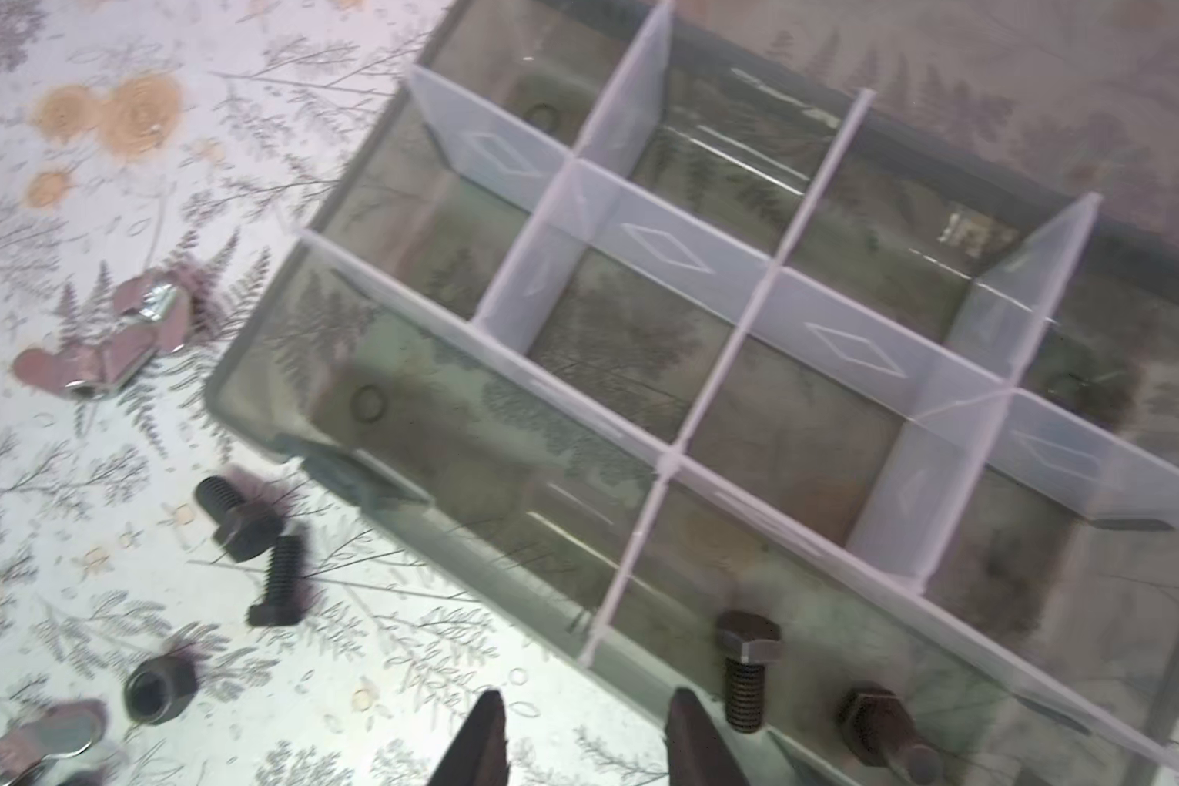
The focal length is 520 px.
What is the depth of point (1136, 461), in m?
0.145
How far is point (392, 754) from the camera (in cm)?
20.0
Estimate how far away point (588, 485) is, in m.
0.209
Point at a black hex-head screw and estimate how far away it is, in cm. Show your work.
Position in the image: (249, 524)
Opposite edges: (200, 482), (266, 548)
Size in pixels = √((266 - 200)² + (548 - 482)²) = 93 px
Physical size ≈ 3.9 cm
Distance from the camera = focal length · physical size / size in pixels = 520 · 3.9 / 93 = 21.8 cm
